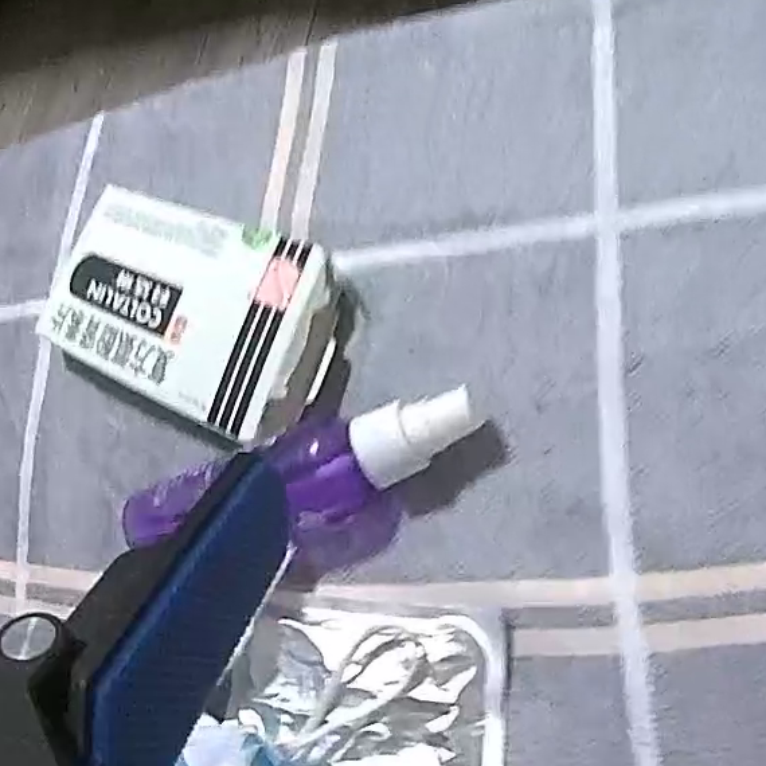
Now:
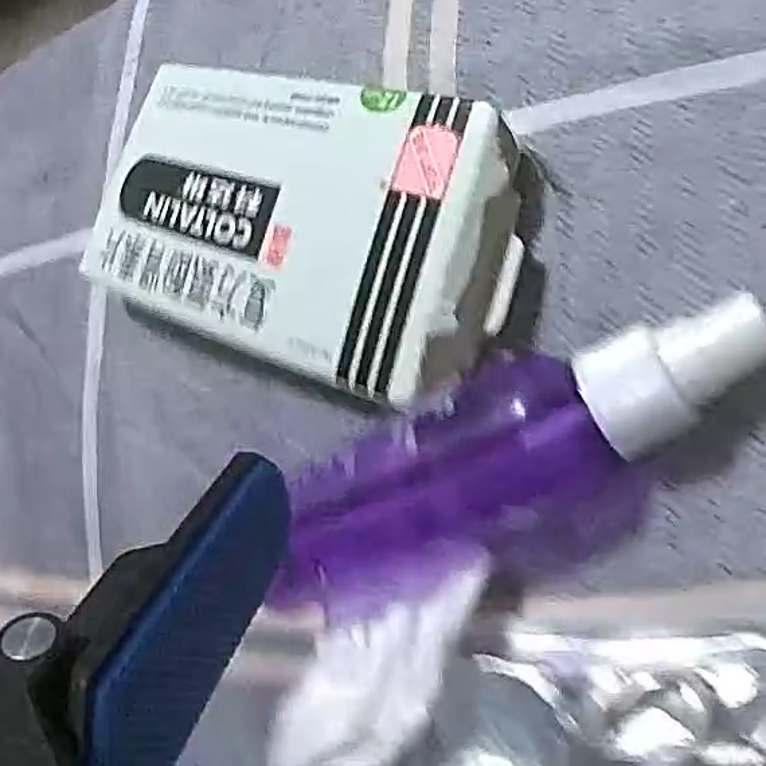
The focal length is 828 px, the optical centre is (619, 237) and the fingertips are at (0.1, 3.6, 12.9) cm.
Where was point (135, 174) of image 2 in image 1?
[82, 265]
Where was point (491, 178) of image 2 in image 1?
[318, 299]
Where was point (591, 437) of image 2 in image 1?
[357, 472]
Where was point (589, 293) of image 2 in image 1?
[375, 381]
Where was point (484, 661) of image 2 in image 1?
[285, 623]
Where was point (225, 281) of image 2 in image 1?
[139, 350]
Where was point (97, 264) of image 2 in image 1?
[49, 327]
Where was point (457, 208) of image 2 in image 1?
[294, 317]
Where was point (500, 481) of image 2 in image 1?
[300, 498]
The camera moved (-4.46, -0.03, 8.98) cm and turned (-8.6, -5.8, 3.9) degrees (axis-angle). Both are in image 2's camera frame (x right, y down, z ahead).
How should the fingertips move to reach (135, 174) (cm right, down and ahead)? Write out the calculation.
Match in image 1: (82, 265)
Lens distortion: too large to triangulate
Depth ≈ 21.3 cm
Right of the camera ≈ -14.3 cm
Down from the camera ≈ -1.9 cm
Offset = (right, down, depth) − fingertips = (-14.3, -1.9, 21.3) − (0.1, 3.6, 12.9) = (-14.4, -5.5, 8.4) cm
Is that point where the fingertips would close? no
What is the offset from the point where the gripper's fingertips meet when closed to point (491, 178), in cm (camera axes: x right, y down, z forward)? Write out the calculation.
Match in image 1: (318, 299)
Lens distortion: too large to triangulate
Depth ≈ 18.4 cm
Right of the camera = (x − centre x) × depth ÷ focal length = (491 − 619) × 18.4 ÷ 828 = -2.8 cm
Down from the camera = (y − centre y) × depth ÷ focal length = (178 − 237) × 18.4 ÷ 828 = -1.3 cm
Offset = (right, down, depth) − fingertips = (-2.8, -1.3, 18.4) − (0.1, 3.6, 12.9) = (-2.9, -4.9, 5.5) cm
Is that point where the fingertips would close? no
